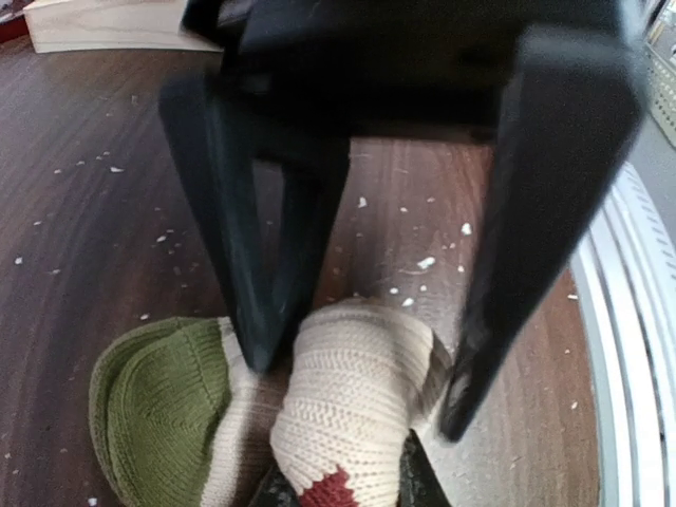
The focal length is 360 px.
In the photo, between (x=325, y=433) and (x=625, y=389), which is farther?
(x=625, y=389)

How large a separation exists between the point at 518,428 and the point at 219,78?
144mm

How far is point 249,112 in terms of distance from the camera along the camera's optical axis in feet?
0.23

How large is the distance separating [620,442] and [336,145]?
17.4cm

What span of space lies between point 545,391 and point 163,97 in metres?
0.16

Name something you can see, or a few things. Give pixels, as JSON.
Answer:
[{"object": "red band", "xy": [332, 492]}]

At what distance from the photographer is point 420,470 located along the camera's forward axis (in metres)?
0.07

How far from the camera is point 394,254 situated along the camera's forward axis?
14.3 cm

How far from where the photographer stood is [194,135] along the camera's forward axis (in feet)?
0.21

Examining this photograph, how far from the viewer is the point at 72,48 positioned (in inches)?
7.51

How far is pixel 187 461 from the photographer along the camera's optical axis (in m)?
0.08

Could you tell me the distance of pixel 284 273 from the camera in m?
0.10

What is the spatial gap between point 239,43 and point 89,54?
0.24 m

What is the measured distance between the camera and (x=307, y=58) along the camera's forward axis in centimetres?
6.0

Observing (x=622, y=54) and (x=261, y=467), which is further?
(x=261, y=467)

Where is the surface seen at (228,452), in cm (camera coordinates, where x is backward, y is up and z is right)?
(-8.5, -5.2, -3.3)

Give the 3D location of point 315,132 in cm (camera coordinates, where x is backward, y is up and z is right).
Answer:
(-9.1, 3.5, -0.9)

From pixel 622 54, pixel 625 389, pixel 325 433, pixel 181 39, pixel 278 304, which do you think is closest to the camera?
pixel 622 54
